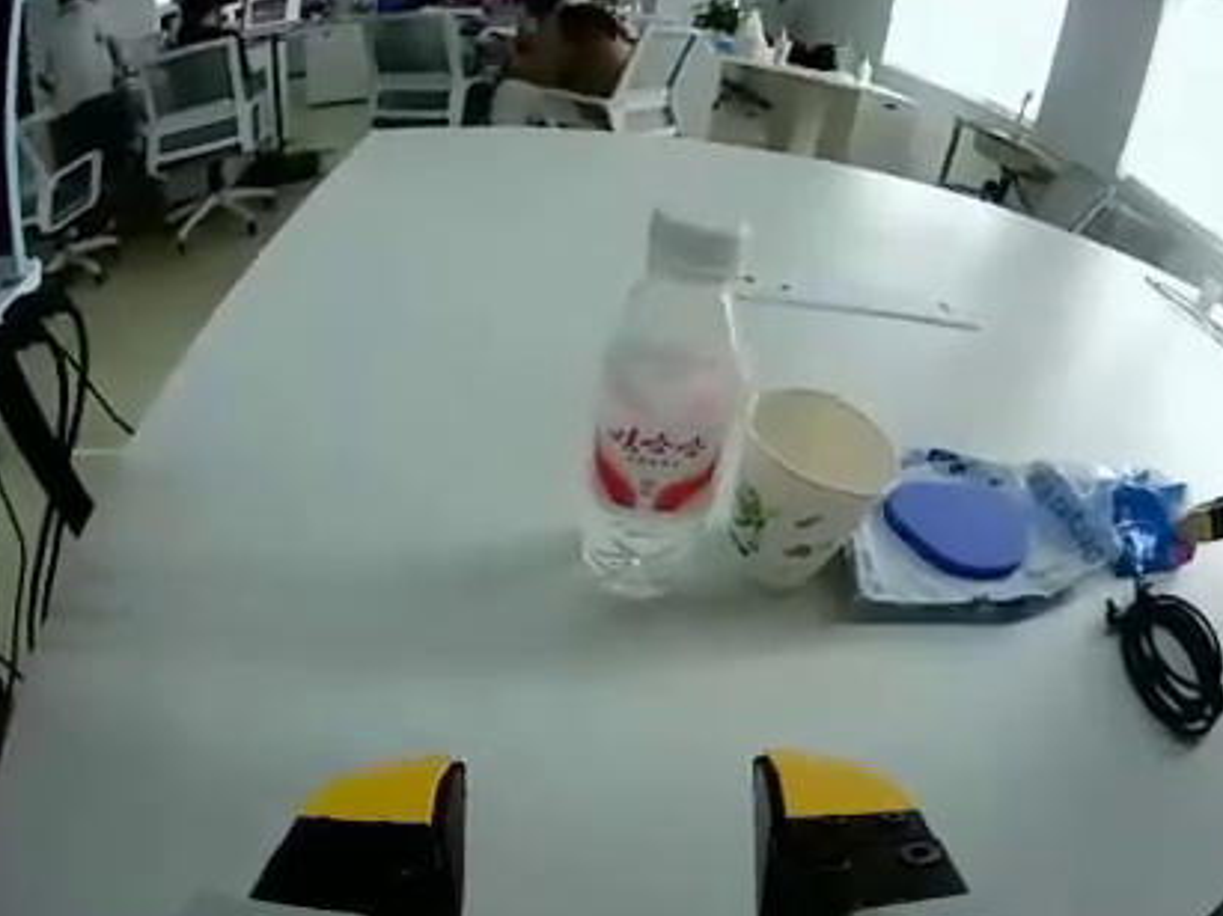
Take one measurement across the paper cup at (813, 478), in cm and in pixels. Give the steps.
Real size ≈ 9.4 cm
Opposite edges: (790, 588), (832, 396)
Size in pixels = √((832 - 790)² + (588 - 396)²) = 197 px
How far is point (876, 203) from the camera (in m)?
0.830
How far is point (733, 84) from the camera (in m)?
4.426
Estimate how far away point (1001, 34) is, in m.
2.406
